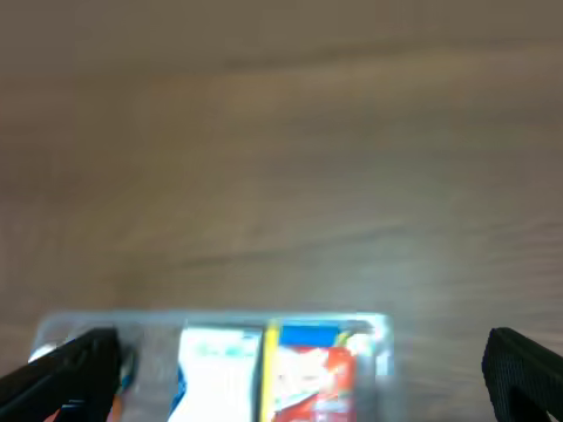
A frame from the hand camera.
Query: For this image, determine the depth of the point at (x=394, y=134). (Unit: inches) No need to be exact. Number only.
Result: 19
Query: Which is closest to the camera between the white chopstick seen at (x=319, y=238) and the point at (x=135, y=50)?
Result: not in frame
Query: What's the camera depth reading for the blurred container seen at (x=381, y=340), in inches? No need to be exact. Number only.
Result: 15
